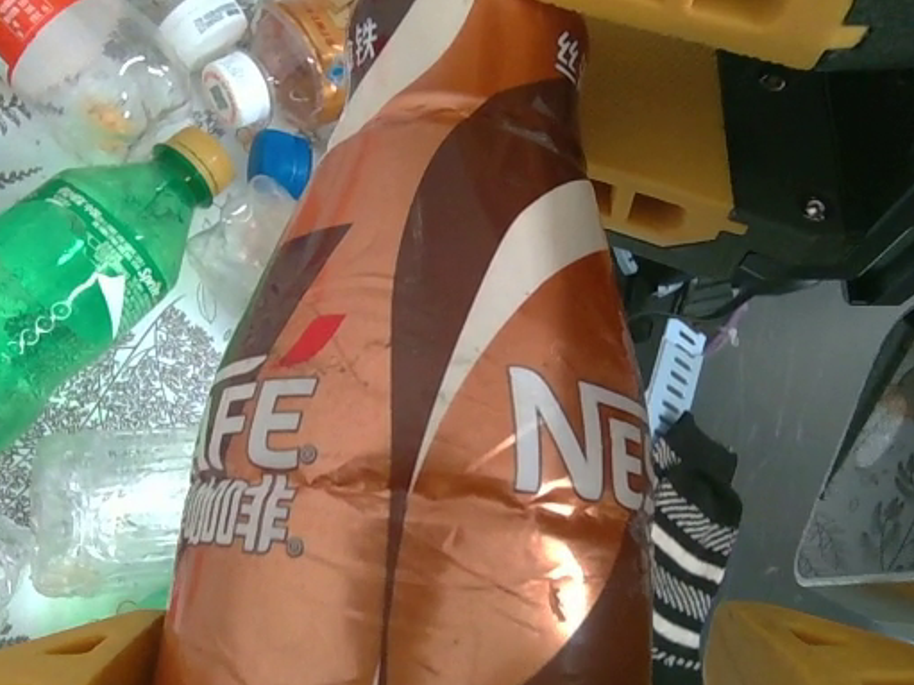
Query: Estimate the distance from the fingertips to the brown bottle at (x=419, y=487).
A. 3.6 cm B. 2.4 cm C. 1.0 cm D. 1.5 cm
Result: A.
